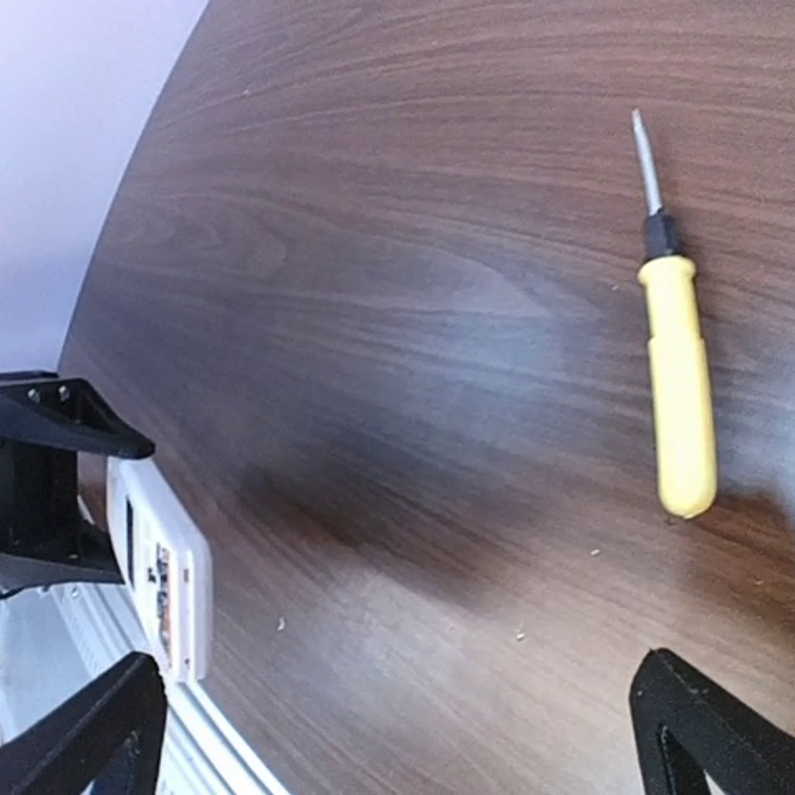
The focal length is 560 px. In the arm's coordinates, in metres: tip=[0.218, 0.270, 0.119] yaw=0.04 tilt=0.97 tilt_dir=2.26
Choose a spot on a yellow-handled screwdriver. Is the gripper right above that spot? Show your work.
Yellow-handled screwdriver: at (676, 390)
Where the gripper would land: (612, 625)
Gap right in the picture ≈ 0.034 m
Gap up in the picture ≈ 0.072 m
Picture right, in the arm's axes = (cos(yaw), sin(yaw)) = (cos(0.04), sin(0.04)) = (0.999, 0.040)
Picture up, in the arm's axes = (-sin(yaw), cos(yaw)) = (-0.040, 0.999)
Move = gap right * picture right + gap up * picture up = 0.034 * (0.999, 0.040) + 0.072 * (-0.040, 0.999) = (0.031, 0.073) m
Goal = tip + move = (0.218, 0.270) + (0.031, 0.073) = (0.249, 0.343) m
Distance to move = sqrt(0.031^2 + 0.073^2) = 0.079 m
Lined up (within 0.02 m)? 0.079 >= 0.02, so no
